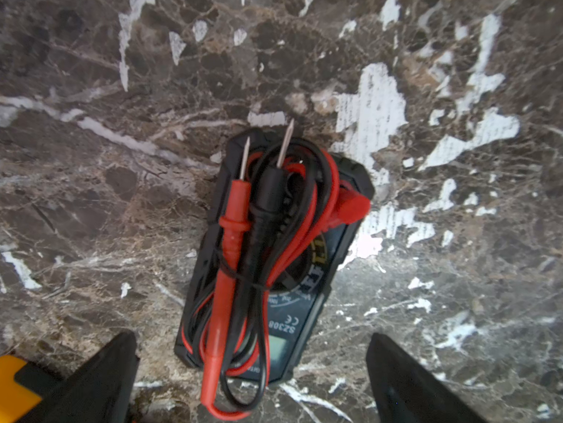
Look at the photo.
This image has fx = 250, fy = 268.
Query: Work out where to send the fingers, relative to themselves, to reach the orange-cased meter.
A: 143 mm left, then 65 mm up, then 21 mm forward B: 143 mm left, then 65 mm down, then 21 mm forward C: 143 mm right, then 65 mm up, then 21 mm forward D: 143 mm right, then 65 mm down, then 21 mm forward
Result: B
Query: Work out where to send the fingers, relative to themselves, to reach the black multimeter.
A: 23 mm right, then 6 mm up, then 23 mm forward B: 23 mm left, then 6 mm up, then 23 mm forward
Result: A
